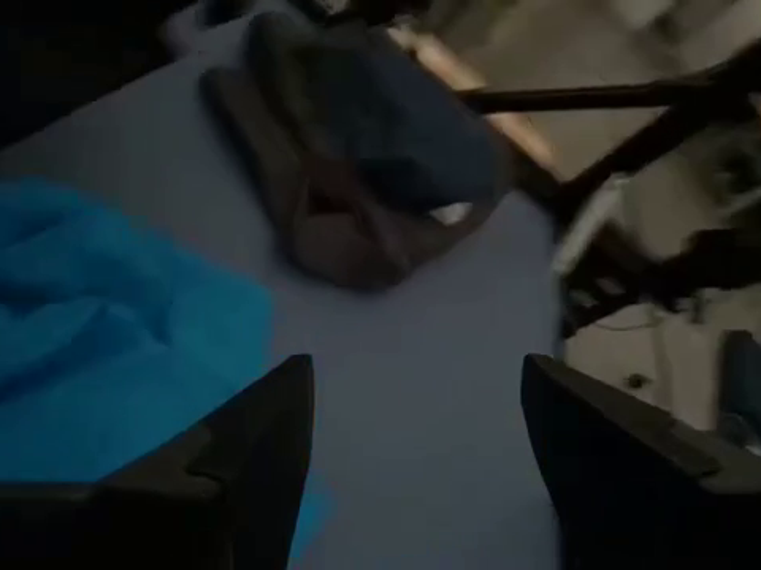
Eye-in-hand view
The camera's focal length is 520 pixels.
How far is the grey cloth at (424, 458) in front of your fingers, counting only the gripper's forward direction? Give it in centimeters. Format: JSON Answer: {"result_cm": 23.0}
